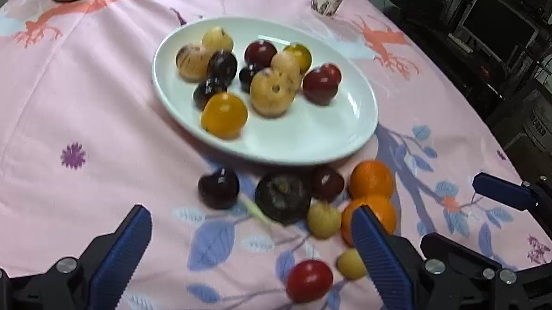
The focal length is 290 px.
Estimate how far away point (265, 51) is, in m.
0.323
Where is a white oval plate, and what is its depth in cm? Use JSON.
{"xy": [336, 132], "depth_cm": 30.0}
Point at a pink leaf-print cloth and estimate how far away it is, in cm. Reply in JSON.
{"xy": [64, 114], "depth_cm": 24.7}
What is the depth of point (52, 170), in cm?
20.3
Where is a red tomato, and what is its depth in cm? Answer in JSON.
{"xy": [309, 280], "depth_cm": 16.7}
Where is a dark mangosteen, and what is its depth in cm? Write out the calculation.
Pixel: (281, 196)
Opposite edges: (254, 199), (311, 199)
Apparent span = 311 − 254 = 57 px
True span ≈ 4.4 cm
Depth = focal length × true span ÷ apparent span = 290 × 4.4 ÷ 57 = 22.4 cm
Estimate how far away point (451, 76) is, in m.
0.923
